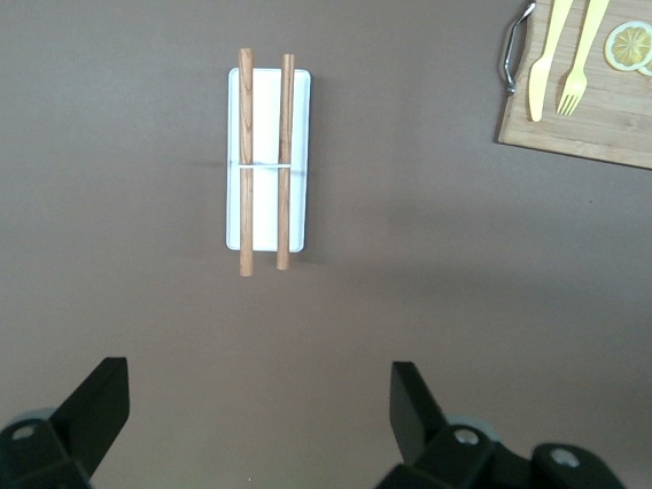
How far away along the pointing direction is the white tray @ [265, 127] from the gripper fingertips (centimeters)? 42 cm.
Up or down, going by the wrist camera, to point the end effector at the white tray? Up.
